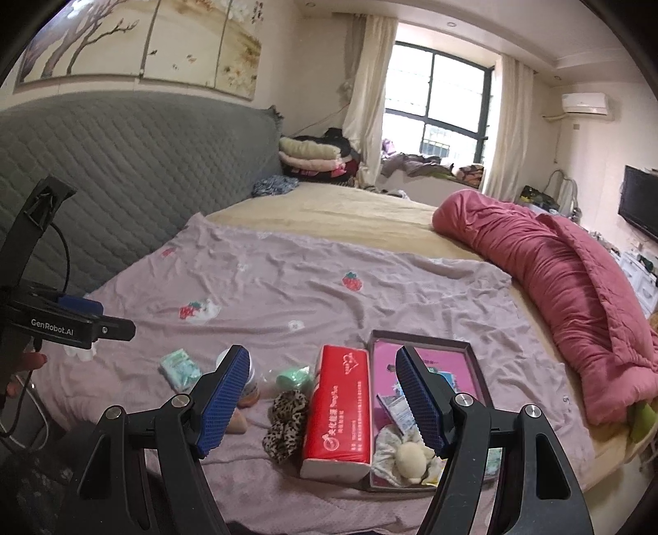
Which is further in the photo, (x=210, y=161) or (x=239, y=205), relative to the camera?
(x=239, y=205)

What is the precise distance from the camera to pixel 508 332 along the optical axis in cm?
51.2

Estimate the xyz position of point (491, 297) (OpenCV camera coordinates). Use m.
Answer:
(0.529, 0.052, 0.681)

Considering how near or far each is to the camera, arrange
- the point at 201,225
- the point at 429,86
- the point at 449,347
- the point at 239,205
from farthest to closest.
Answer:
1. the point at 429,86
2. the point at 239,205
3. the point at 201,225
4. the point at 449,347

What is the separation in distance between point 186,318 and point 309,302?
0.282 m

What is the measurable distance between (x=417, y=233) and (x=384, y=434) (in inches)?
39.65

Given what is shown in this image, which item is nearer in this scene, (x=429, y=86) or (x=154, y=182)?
(x=154, y=182)

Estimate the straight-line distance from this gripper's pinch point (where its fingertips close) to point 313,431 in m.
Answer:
0.174

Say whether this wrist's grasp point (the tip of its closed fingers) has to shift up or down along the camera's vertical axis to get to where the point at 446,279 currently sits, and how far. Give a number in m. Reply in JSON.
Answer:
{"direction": "up", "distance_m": 0.044}

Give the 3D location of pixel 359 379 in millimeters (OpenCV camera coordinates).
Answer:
(46, 129, 316)

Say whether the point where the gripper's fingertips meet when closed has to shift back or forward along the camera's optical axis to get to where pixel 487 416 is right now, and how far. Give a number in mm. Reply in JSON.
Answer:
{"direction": "back", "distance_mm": 63}

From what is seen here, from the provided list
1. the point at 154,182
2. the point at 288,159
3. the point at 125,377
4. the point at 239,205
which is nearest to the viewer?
the point at 125,377

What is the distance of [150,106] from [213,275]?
2.279 ft

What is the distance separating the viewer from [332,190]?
1.710 meters

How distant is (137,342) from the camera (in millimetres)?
388

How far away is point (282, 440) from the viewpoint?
0.928 feet

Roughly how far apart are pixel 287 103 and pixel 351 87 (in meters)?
0.755

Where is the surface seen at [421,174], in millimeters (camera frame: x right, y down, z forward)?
(1159, -1286, 2702)

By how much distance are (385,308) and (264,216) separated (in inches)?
28.53

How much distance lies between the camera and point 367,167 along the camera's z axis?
8.120ft

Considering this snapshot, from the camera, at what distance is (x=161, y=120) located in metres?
0.650

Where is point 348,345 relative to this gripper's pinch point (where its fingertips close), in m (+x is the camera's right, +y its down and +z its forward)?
(0.046, 0.087, 0.354)

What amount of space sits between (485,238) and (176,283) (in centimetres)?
118.4

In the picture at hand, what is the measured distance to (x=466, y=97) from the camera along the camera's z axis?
8.442ft

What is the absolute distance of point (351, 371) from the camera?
32.6 cm

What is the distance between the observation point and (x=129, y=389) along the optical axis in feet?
0.990

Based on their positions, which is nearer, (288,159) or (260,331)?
(260,331)
